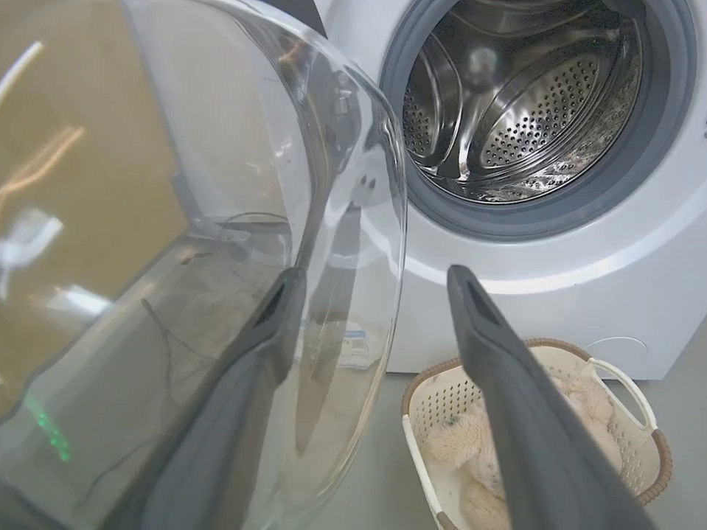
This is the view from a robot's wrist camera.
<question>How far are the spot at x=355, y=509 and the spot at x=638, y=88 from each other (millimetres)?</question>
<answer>669 millimetres</answer>
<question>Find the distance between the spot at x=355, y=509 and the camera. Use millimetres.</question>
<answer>535 millimetres</answer>
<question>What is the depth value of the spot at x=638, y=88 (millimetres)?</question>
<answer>371 millimetres</answer>
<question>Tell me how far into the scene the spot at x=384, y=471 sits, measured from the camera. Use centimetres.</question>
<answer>57.1 centimetres</answer>
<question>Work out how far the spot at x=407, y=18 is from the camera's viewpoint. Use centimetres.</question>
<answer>34.9 centimetres</answer>
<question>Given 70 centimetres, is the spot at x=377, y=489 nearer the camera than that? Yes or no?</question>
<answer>yes</answer>
